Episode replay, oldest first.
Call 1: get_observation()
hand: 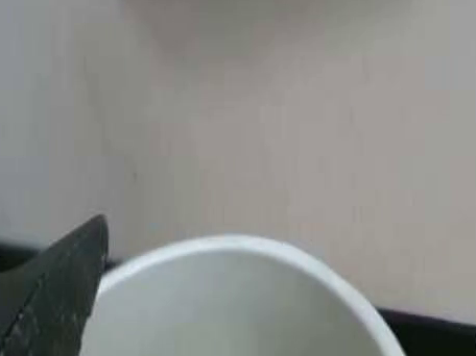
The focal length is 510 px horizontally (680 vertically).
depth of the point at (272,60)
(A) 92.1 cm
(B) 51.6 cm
(B) 51.6 cm
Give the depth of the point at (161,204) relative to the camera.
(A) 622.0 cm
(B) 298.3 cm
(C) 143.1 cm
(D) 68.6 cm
(D) 68.6 cm
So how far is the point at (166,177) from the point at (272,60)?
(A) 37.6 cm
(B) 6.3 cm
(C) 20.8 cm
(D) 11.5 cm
(C) 20.8 cm
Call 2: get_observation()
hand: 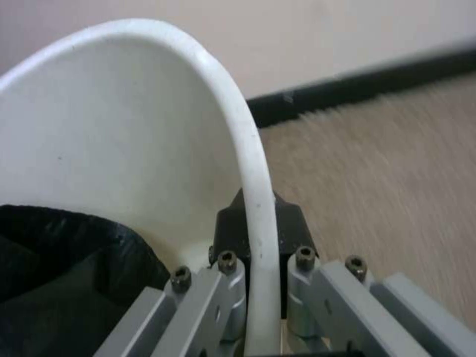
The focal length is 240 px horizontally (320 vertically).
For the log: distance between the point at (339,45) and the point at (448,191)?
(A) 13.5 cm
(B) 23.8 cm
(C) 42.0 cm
(B) 23.8 cm
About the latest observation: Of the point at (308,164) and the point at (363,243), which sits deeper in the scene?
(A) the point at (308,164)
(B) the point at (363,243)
(A) the point at (308,164)
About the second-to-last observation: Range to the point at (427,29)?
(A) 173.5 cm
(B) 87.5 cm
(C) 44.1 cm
(C) 44.1 cm
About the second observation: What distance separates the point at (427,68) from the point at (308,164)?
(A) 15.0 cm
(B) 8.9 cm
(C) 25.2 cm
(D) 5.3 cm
(C) 25.2 cm
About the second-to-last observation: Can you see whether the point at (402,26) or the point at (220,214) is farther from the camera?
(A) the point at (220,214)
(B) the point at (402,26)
(A) the point at (220,214)
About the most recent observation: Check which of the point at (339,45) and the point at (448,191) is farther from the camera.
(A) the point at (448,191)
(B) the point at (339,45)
(B) the point at (339,45)
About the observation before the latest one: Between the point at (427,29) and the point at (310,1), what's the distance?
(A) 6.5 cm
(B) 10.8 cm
(B) 10.8 cm
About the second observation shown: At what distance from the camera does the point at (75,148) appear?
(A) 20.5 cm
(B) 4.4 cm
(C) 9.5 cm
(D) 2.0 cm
(A) 20.5 cm
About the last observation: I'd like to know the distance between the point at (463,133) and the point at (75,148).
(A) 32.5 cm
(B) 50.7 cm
(B) 50.7 cm
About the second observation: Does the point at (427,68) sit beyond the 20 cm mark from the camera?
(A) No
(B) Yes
(B) Yes
